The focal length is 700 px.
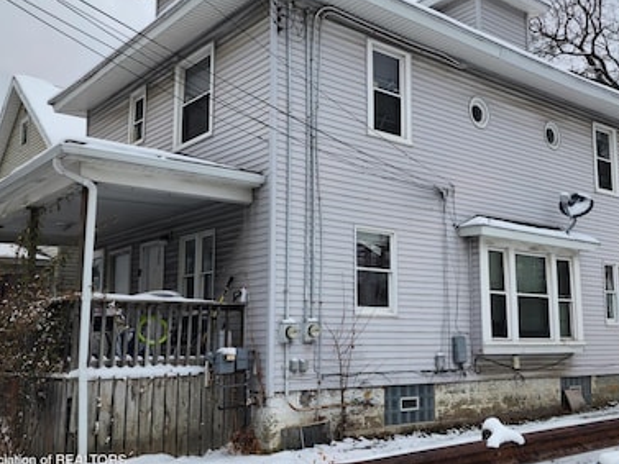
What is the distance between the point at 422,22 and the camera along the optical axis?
1016cm

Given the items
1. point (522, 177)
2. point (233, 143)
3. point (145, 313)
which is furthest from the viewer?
point (522, 177)

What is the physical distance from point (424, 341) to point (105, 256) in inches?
261

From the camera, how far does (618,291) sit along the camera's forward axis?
13.5 m

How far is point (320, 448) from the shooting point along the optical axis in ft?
28.4

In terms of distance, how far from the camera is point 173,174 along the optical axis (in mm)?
8591

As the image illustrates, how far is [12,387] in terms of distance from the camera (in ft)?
26.4

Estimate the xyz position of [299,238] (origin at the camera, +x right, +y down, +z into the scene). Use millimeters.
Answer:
(-122, 85, 9113)

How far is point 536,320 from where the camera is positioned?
37.2 ft

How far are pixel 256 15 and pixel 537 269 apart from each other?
6069 mm

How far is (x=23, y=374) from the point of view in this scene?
8081 mm

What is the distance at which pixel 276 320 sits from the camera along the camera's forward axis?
8.72 meters

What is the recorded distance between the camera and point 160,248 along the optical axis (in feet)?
38.5

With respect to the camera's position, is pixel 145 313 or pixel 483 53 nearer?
pixel 145 313

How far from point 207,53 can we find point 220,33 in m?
0.49

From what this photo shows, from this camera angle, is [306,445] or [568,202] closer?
[306,445]

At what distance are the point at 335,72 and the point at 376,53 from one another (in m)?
0.95

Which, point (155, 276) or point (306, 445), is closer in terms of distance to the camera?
point (306, 445)

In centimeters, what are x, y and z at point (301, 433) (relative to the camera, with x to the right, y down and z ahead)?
(-10, 253, 877)

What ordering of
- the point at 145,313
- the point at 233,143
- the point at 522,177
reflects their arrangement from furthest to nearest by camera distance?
the point at 522,177
the point at 233,143
the point at 145,313

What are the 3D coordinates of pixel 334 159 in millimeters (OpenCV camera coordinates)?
(346, -998, 9677)

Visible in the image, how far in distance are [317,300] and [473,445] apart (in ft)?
11.2

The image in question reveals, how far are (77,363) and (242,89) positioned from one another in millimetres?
4458
